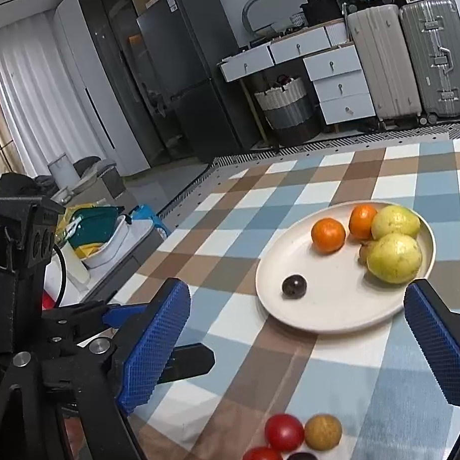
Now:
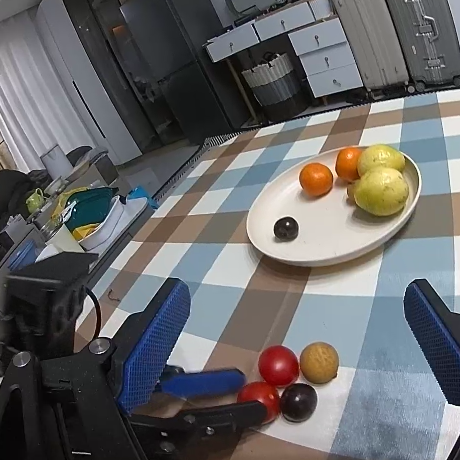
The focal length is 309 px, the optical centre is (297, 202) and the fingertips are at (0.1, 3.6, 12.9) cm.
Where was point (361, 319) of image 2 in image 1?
[366, 390]
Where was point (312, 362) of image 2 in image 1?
[316, 434]
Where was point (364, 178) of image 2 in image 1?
[379, 245]
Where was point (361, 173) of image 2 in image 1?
[375, 237]
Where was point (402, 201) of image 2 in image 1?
[414, 270]
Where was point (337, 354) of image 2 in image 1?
[341, 426]
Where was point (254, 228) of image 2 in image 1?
[262, 284]
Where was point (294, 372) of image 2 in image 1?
[299, 440]
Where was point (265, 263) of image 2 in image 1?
[272, 321]
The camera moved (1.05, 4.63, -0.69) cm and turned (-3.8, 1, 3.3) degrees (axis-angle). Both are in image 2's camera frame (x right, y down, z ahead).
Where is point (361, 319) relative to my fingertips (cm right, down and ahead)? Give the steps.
Same point in image 1: (366, 390)
Lens distortion: too large to triangulate
Depth: about 25.3 cm
Right of the camera: about 5.6 cm
Down from the camera: about 10.3 cm
From the fingertips = (right, down, depth) - fingertips = (5.6, 10.3, 25.3) - (0.1, 3.6, 12.9) = (5.5, 6.7, 12.4) cm
Between the fingers? no
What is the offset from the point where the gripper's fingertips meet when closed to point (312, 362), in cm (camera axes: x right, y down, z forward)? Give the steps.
Same point in image 1: (316, 434)
Lens distortion: too large to triangulate
Depth: about 21.0 cm
Right of the camera: about 1.1 cm
Down from the camera: about 12.0 cm
From the fingertips = (right, down, depth) - fingertips = (1.1, 12.0, 21.0) - (0.1, 3.6, 12.9) = (1.0, 8.4, 8.1) cm
Between the fingers? no
